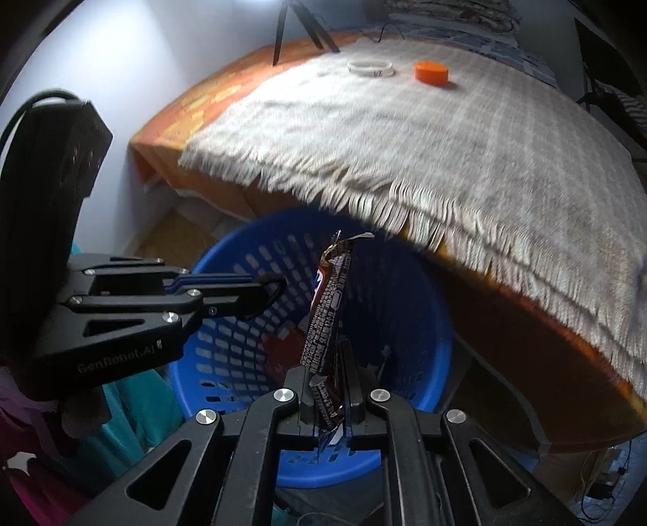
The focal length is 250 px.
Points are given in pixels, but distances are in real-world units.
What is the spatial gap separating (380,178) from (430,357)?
0.459ft

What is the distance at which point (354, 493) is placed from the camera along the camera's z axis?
0.301 meters

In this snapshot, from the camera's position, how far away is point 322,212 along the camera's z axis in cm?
22.9

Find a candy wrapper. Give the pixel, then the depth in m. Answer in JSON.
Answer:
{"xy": [328, 320], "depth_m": 0.081}

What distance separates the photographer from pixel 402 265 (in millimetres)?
210

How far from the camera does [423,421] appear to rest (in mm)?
69

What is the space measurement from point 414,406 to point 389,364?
21.1cm

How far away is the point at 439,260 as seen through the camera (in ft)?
0.475

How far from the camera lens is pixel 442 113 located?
0.625 feet

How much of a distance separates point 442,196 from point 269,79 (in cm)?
36.7

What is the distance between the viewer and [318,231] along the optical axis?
0.257 meters

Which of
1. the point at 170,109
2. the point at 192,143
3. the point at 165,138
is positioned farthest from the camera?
the point at 170,109

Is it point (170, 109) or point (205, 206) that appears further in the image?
point (205, 206)

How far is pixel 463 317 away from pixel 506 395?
271mm

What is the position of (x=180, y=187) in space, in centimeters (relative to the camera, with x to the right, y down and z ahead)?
(-36.2, -23.4, 51.1)

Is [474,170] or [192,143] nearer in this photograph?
[474,170]

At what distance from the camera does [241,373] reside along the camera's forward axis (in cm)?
29.9

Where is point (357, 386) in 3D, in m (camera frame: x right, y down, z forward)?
(0.011, 0.036, 0.081)
